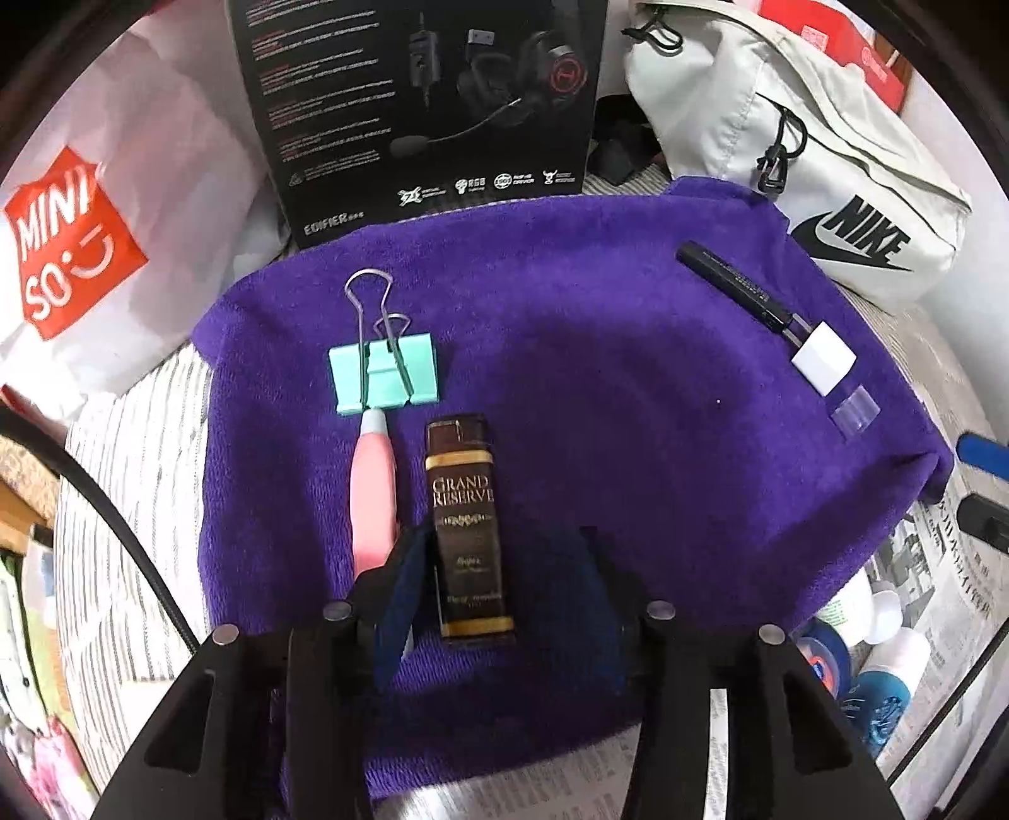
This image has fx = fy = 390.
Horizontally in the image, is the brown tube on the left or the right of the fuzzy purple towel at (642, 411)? Left
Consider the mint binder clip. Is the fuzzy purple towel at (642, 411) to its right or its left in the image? Right
